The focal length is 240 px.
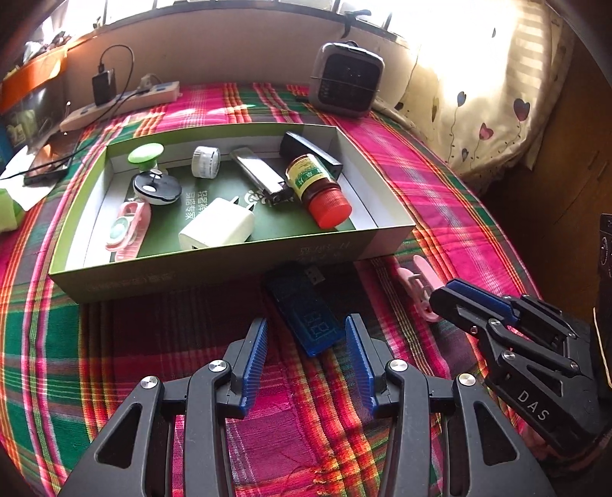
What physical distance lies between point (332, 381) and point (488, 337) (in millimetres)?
89

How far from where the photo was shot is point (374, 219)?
0.20m

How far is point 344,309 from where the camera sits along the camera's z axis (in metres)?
0.15

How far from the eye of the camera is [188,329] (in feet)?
0.38

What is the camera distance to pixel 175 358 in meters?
0.10

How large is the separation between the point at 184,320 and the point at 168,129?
24.9cm

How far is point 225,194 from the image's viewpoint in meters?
0.18

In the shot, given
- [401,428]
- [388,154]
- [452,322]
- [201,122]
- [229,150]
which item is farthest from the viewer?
[388,154]

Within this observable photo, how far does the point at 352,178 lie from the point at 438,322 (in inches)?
6.00

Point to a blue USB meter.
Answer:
[306, 310]

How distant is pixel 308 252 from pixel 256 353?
67 millimetres

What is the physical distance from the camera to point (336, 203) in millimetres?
158

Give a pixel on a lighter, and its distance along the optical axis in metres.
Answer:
[257,172], 0.186 metres

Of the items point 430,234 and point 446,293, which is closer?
point 446,293

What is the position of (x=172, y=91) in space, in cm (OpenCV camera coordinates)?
(-23.0, -29.2, 28.3)

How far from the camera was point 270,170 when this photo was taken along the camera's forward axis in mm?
191

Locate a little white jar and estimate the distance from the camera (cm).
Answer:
(206, 162), 16.8 cm

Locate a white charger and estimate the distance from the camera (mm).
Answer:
(217,228), 130 mm

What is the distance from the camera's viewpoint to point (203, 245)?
12.3cm

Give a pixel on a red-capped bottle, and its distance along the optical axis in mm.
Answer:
(320,187), 163 mm

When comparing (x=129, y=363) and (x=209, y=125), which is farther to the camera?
(x=209, y=125)

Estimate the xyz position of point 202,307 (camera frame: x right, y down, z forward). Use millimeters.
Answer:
(-59, 27, 126)
